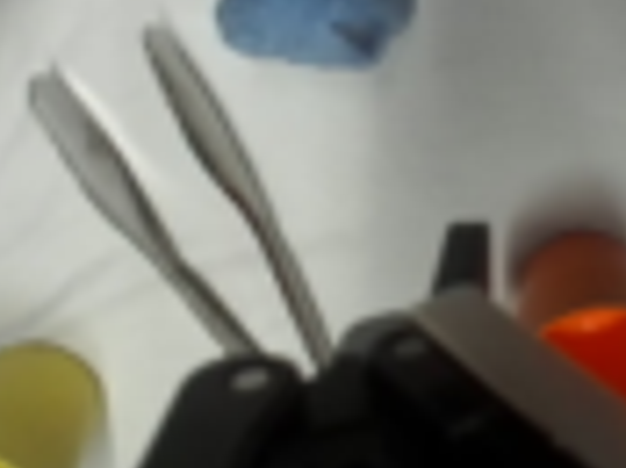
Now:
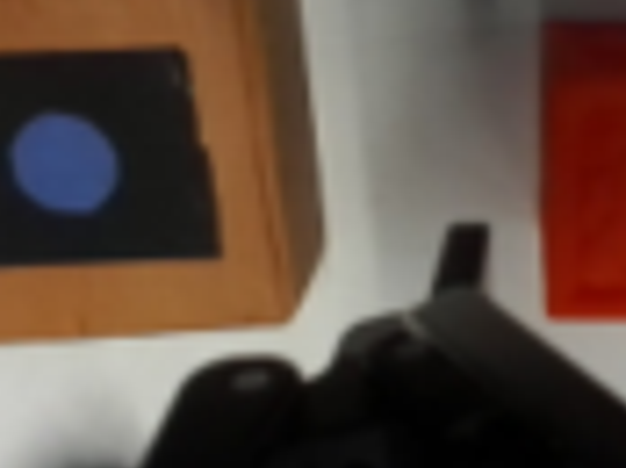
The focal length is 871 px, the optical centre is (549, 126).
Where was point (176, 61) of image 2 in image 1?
out of view
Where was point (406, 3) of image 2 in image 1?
out of view
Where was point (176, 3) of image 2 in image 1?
out of view
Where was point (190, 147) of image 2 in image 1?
out of view
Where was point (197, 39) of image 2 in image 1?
out of view
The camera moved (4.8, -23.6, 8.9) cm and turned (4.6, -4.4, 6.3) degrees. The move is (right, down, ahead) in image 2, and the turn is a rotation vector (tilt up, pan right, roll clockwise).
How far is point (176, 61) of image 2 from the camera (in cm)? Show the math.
In image 1: out of view, so can't triangulate
Depth by eye: about 18.0 cm
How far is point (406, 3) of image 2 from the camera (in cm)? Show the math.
In image 1: out of view, so can't triangulate
Depth by eye: about 21.6 cm
